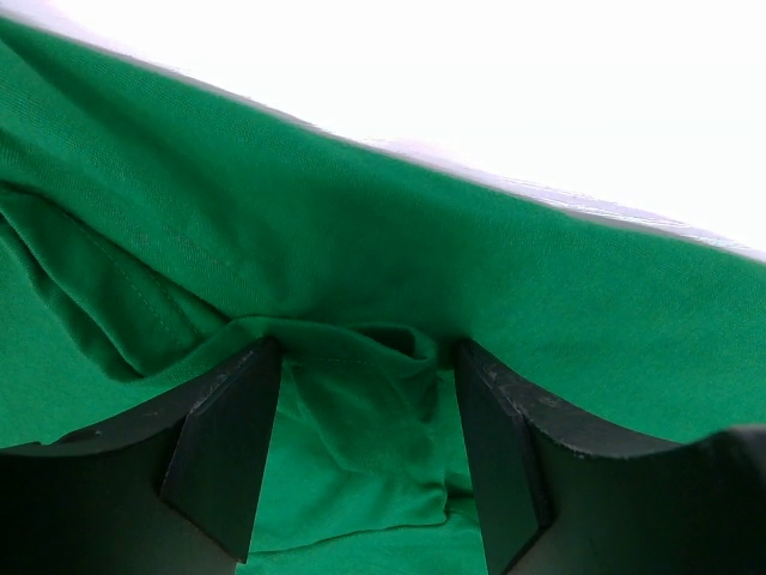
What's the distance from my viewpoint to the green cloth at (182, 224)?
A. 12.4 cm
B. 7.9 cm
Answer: A
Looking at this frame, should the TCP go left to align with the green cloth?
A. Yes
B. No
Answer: A
